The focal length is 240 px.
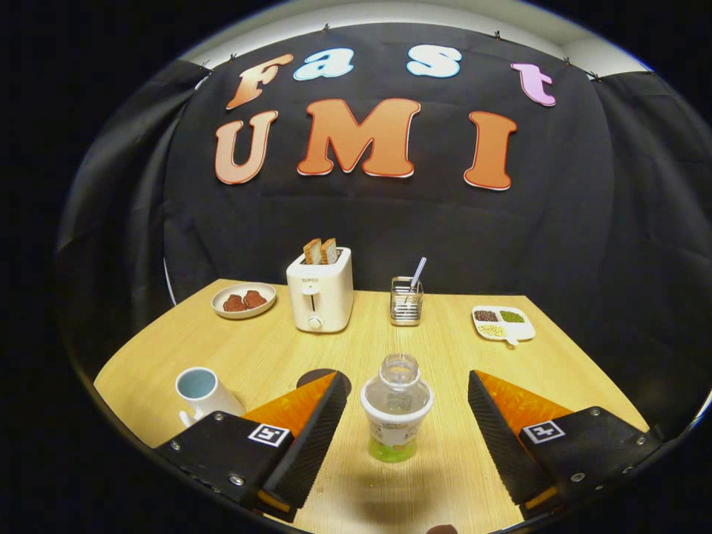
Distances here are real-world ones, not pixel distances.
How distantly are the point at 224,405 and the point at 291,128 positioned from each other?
829 mm

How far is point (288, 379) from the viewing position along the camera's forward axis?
0.37 meters

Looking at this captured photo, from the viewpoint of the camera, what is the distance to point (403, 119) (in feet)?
1.91

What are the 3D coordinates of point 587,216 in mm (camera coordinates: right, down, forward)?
(771, -218, 534)

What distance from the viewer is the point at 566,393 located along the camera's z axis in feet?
0.83

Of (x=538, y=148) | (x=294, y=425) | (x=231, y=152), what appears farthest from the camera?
(x=231, y=152)

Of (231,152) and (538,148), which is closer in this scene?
(538,148)

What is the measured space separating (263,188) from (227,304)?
439 millimetres

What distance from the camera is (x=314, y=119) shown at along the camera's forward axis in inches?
24.75

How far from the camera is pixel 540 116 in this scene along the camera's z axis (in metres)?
0.47

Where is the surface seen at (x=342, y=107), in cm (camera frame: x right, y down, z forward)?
(-7.6, -55.9, 59.8)

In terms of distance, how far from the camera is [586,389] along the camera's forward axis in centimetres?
24.1

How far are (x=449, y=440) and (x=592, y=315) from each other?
0.84 metres

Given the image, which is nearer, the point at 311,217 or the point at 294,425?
the point at 294,425

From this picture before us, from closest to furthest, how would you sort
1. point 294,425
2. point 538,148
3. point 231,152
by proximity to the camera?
point 294,425
point 538,148
point 231,152

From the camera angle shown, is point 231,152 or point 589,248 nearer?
point 589,248

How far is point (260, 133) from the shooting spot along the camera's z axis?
2.235ft

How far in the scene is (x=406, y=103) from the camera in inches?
22.06

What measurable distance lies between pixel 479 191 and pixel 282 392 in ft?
2.42

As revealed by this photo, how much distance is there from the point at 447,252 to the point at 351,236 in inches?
11.59

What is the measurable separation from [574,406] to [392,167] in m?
0.79

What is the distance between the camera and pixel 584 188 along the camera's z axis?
51.0cm

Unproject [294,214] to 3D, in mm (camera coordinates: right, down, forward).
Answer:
(-201, -190, 751)
